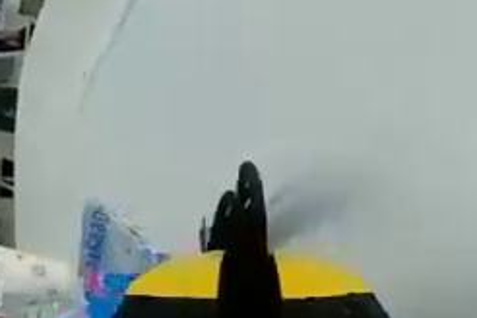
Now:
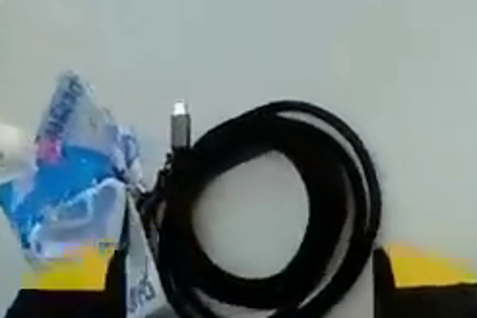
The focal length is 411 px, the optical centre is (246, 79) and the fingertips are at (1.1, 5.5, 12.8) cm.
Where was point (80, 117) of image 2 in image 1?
[113, 245]
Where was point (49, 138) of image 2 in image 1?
[91, 270]
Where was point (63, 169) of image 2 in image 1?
[109, 299]
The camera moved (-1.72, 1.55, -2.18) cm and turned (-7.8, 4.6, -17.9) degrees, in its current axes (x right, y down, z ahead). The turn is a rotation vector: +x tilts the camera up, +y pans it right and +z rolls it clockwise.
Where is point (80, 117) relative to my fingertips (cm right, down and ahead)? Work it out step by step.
Same point in image 1: (113, 245)
Lens distortion: too large to triangulate
Depth ≈ 29.7 cm
Right of the camera ≈ -12.8 cm
Down from the camera ≈ 2.9 cm
Offset = (right, down, depth) - fingertips = (-12.8, 2.9, 29.7) - (1.1, 5.5, 12.8) = (-13.9, -2.6, 16.9) cm
If I closed now, would that point be between the fingertips? no
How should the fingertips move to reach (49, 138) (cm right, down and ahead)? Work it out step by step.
Same point in image 1: (91, 270)
Lens distortion: too large to triangulate
Depth ≈ 30.5 cm
Right of the camera ≈ -16.0 cm
Down from the camera ≈ 4.8 cm
Offset = (right, down, depth) - fingertips = (-16.0, 4.8, 30.5) - (1.1, 5.5, 12.8) = (-17.1, -0.7, 17.7) cm
If I closed now, would that point be between the fingertips? no
